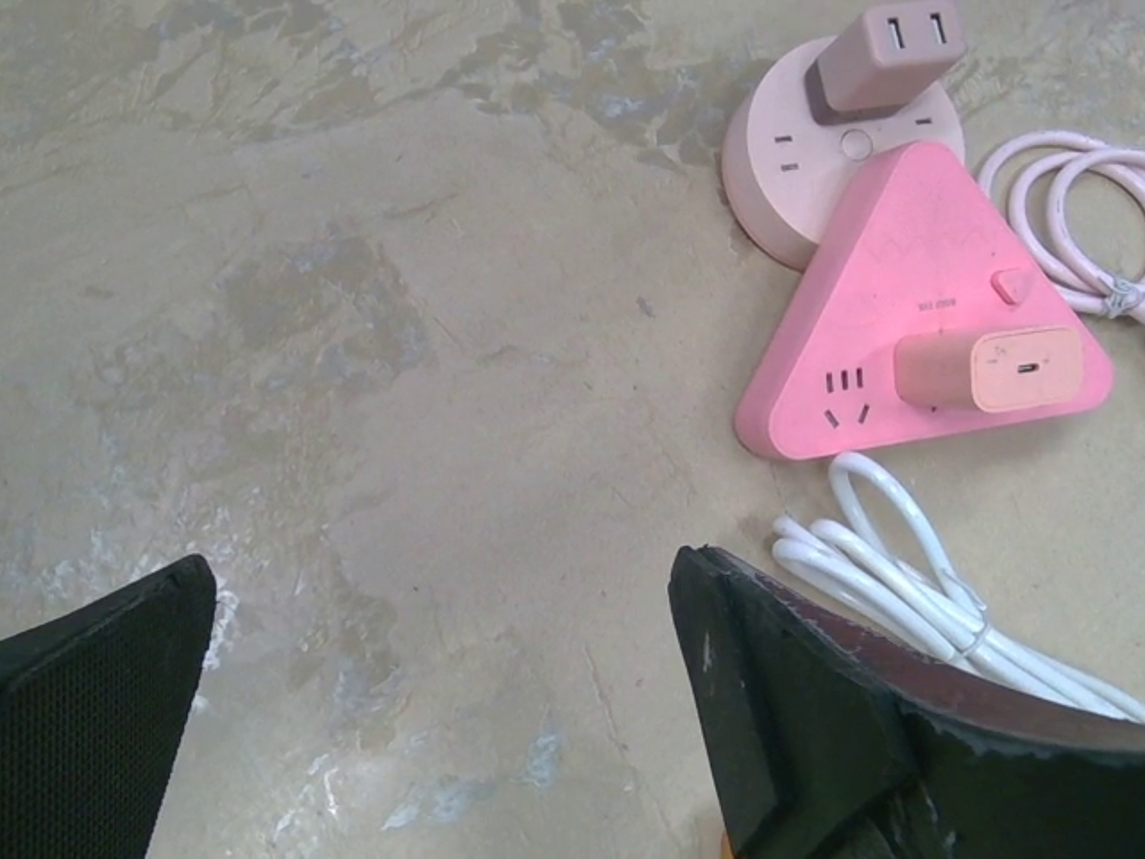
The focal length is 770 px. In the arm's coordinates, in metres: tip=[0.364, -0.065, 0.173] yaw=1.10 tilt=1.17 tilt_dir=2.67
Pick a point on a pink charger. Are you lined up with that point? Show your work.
Pink charger: at (929, 344)
Going straight down, the gripper lands at: (466, 632)
Offset right in the picture ≈ 0.168 m
Offset up in the picture ≈ 0.098 m
Picture right, in the arm's axes = (cos(yaw), sin(yaw)) = (cos(1.10), sin(1.10)) = (0.454, 0.891)
Picture up, in the arm's axes = (-sin(yaw), cos(yaw)) = (-0.891, 0.454)
Move = offset right × picture right + offset up × picture up = 0.168 × (0.454, 0.891) + 0.098 × (-0.891, 0.454) = (-0.011, 0.194) m
Target = tip + move = (0.364, -0.065) + (-0.011, 0.194) = (0.353, 0.129) m
Distance to move = √((-0.011)² + 0.194²) = 0.194 m
Lined up (within 0.02 m)? 0.194 ≥ 0.02, so no
